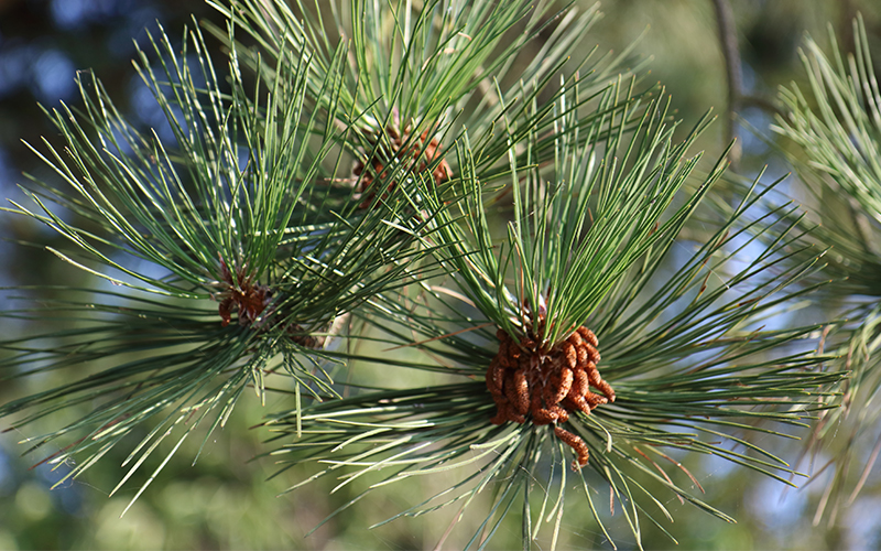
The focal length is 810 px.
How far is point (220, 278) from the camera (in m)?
0.34
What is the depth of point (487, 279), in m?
0.34
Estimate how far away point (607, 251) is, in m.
0.32
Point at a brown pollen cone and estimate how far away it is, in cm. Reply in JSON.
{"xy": [547, 382], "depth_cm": 34.6}
